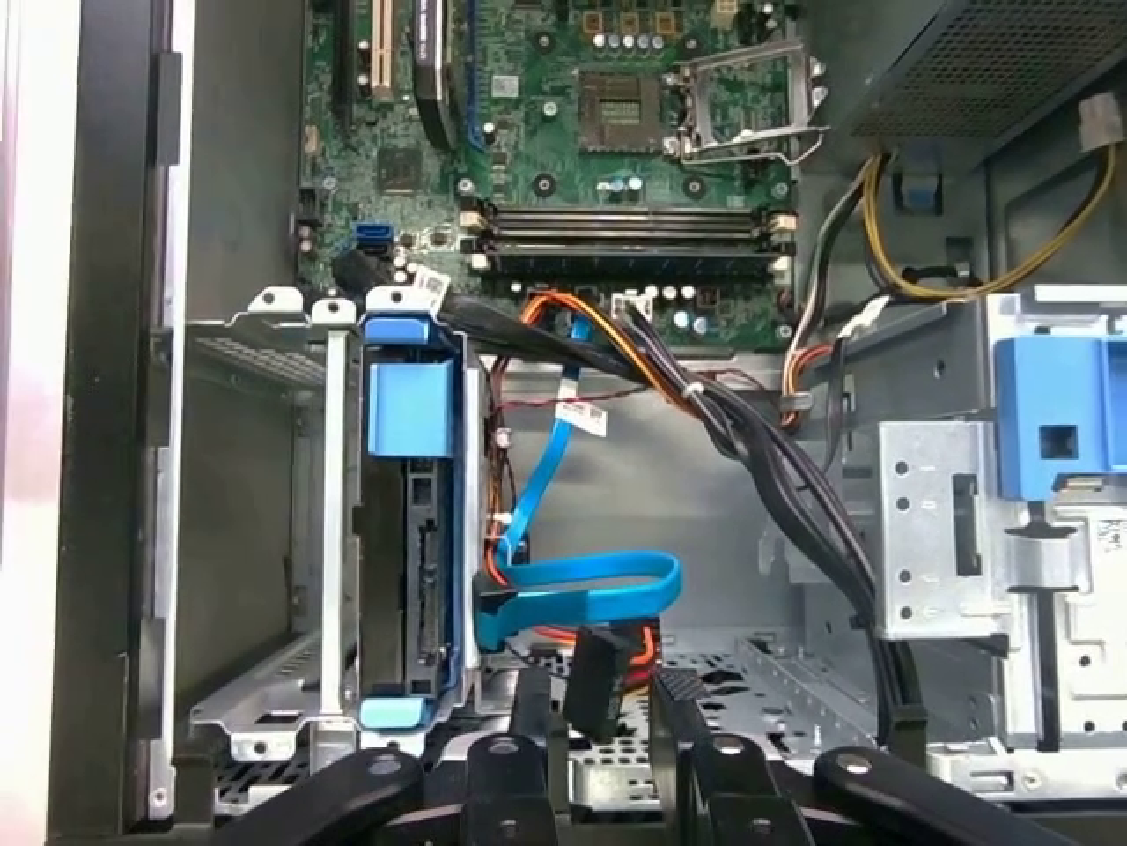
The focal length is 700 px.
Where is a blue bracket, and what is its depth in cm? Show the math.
Pixel: (1062, 383)
Edges: (1060, 337), (1060, 476)
Size in pixels = 476 - 337 = 139 px
Real size ≈ 3.8 cm
Distance = focal length · real size / size in pixels = 700 · 3.8 / 139 = 19.1 cm
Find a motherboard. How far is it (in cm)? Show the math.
Pixel: (495, 141)
Edges: (304, 152), (791, 177)
Size in pixels = √((791 - 304)² + (177 - 152)²) = 488 px
Real size ≈ 24.2 cm
Distance = focal length · real size / size in pixels = 700 · 24.2 / 488 = 34.7 cm
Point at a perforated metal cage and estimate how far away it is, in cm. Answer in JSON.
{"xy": [1004, 57], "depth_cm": 26.1}
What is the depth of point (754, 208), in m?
0.344
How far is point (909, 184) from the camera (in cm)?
36.2
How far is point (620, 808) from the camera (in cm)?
17.7
